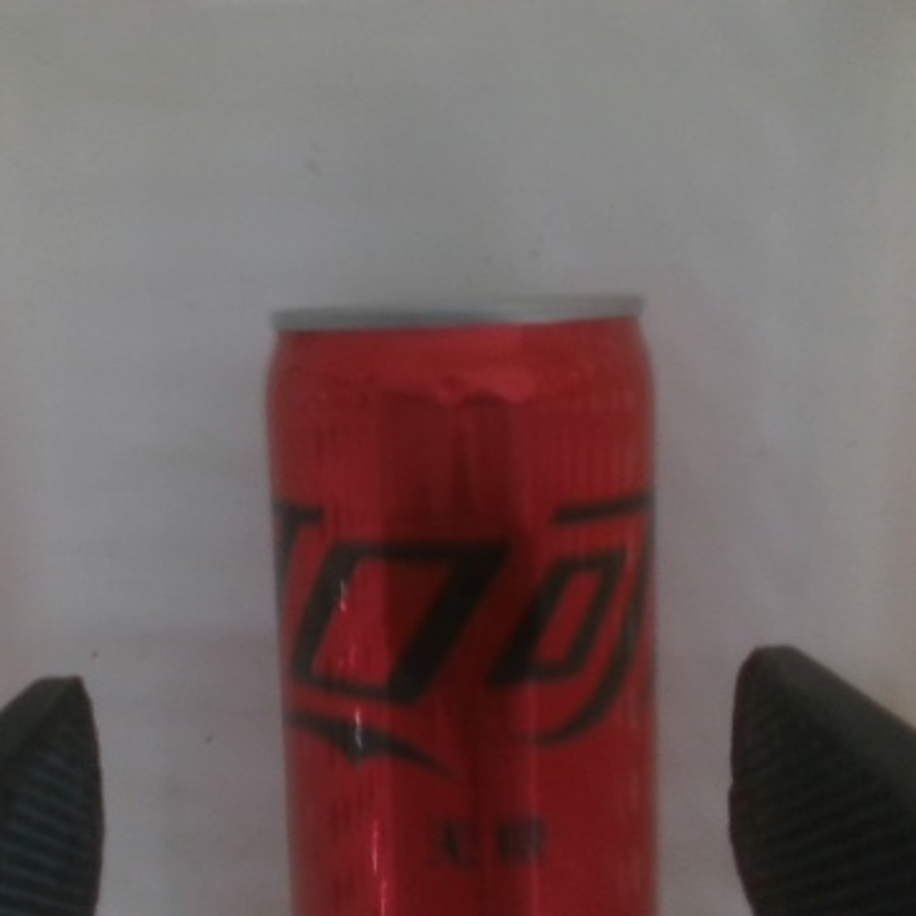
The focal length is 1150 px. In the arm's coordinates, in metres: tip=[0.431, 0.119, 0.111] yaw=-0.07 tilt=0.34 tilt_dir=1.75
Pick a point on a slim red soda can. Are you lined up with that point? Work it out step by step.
Slim red soda can: at (461, 611)
Going straight down, the gripper lands at: (447, 667)
Error right in the image ≈ 0.002 m
Error up in the image ≈ 0.007 m
Image right, in the arm's axes = (cos(yaw), sin(yaw)) = (cos(-0.07), sin(-0.07)) = (0.998, -0.070)
Image up, in the arm's axes = (-sin(yaw), cos(yaw)) = (0.070, 0.998)
Move = error right · image right + error up · image up = 0.002 · (0.998, -0.070) + 0.007 · (0.070, 0.998) = (0.002, 0.007) m
Goal = tip + move = (0.431, 0.119) + (0.002, 0.007) = (0.433, 0.126) m
Length of the move = √(0.002² + 0.007²) = 0.007 m
Lined up (within 0.02 m)? 0.007 < 0.02, so yes
